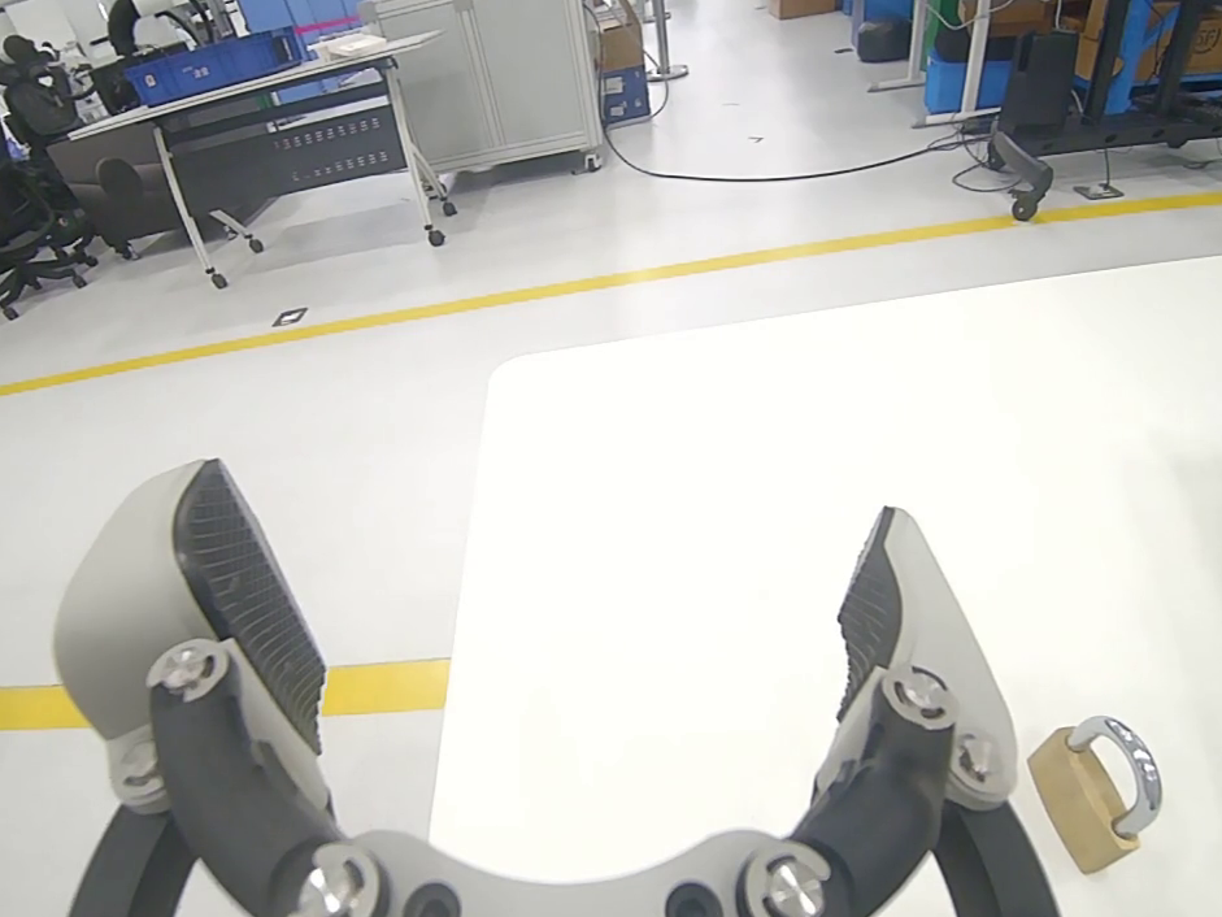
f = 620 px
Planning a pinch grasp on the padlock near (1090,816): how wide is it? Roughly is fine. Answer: 43 mm
